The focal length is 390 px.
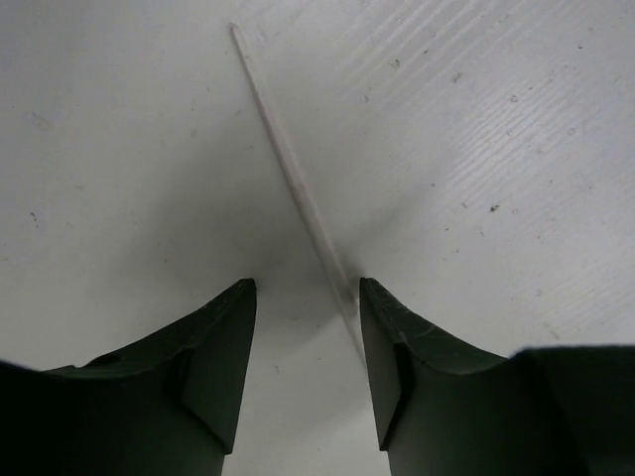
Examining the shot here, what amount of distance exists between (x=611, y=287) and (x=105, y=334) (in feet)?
0.68

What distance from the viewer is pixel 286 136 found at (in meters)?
0.12

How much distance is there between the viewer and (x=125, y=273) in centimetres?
14.3

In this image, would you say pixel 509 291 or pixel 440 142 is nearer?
pixel 440 142

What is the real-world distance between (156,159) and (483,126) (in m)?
0.11

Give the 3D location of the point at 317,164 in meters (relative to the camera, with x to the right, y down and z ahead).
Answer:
(-0.001, -0.026, 0.128)

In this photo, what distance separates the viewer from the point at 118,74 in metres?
0.11

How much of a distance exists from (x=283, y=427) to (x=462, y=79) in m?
0.17

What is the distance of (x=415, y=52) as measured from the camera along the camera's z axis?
11.4cm

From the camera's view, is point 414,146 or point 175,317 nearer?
point 414,146

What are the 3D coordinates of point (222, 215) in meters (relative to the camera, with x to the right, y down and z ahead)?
(-0.034, -0.010, 0.134)

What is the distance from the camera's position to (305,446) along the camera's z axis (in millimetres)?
193

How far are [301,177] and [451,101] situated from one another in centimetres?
5.3

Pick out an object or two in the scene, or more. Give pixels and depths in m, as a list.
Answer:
- thin white chopstick (288, 169): 0.128 m

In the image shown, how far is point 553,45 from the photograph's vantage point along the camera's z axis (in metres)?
0.11

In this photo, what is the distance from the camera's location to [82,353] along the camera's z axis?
0.525 ft

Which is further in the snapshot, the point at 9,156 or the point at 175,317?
the point at 175,317

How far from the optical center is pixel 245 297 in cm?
13.2
